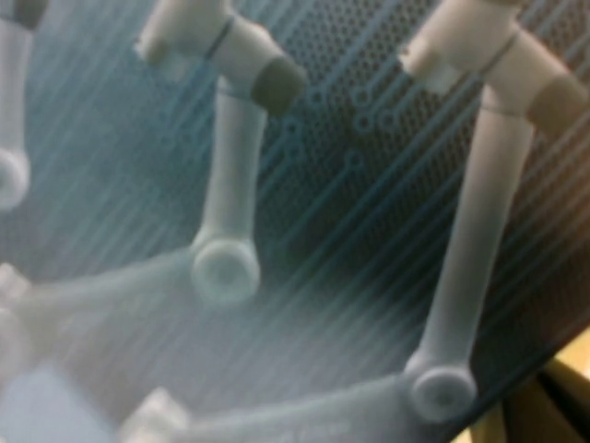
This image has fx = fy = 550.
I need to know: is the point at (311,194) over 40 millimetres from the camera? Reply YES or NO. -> YES
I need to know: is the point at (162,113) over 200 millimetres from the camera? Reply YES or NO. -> NO
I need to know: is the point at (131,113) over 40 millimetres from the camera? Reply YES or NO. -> YES
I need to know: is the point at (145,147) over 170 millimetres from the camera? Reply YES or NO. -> NO
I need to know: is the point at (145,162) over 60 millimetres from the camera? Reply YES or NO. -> YES
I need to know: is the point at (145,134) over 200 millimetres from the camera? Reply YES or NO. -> NO
